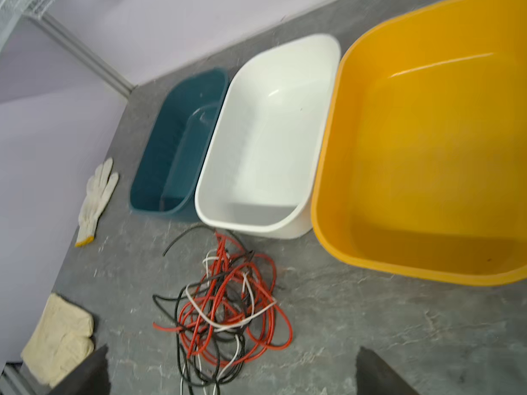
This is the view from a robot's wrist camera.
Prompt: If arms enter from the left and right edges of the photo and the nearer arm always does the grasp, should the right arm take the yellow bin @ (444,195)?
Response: yes

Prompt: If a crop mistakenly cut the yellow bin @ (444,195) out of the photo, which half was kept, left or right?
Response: left

